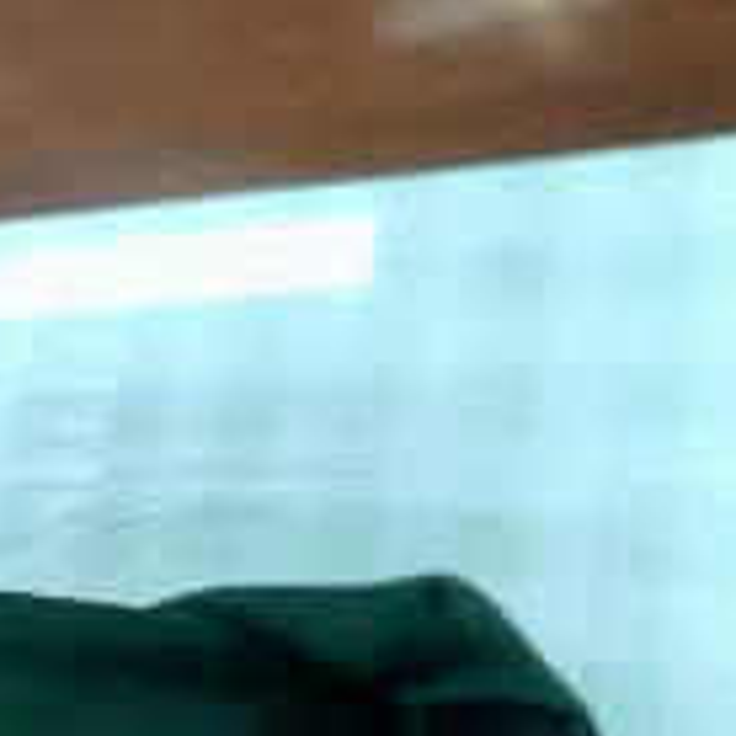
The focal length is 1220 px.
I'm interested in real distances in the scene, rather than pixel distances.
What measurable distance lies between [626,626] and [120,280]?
15.97 inches

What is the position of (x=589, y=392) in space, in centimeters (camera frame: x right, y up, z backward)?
(11.3, -1.2, -62.4)

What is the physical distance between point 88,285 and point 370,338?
0.215m

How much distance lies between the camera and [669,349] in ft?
2.036

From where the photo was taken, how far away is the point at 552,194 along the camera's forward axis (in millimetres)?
699

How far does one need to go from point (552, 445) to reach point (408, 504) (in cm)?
8.1

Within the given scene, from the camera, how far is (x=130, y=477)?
2.351 feet

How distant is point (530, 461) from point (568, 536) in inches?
1.82

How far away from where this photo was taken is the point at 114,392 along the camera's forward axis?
2.463 ft

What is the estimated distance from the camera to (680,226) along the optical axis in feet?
2.156

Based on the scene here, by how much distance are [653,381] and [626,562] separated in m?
0.096

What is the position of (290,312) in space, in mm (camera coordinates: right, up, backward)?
(-46, 33, -726)

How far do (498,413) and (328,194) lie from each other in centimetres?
20.0

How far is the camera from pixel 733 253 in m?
0.637

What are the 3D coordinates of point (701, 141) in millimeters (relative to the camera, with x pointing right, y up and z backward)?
(180, 122, -666)

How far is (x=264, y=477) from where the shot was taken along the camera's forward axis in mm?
679

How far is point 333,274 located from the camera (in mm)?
726

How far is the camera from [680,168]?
674 millimetres
